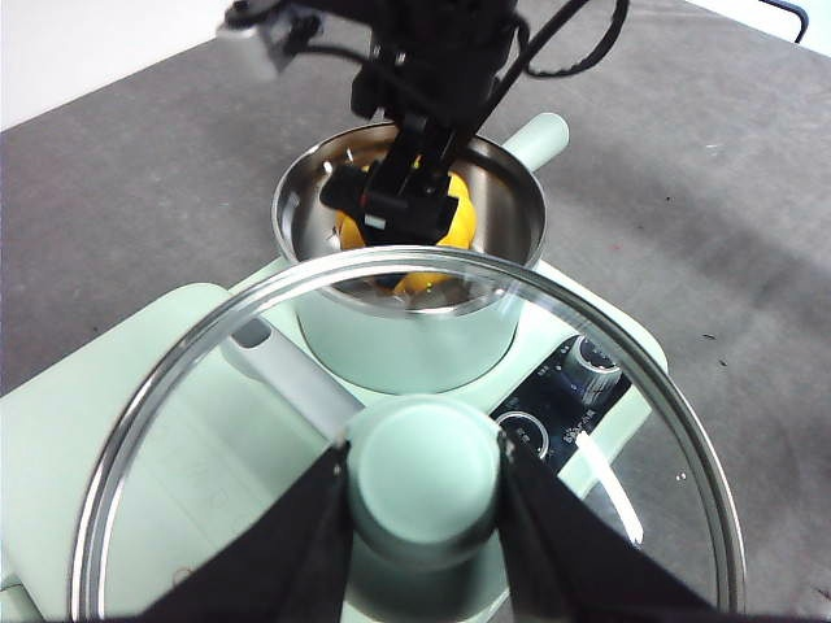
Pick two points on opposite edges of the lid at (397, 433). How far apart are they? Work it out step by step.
Physical size ~ 15.2 cm
Edge pixels: (112, 433), (704, 433)
Size in pixels = 704 - 112 = 592 px
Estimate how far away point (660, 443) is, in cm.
40.3
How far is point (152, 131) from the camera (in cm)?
59.5
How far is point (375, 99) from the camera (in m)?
0.291
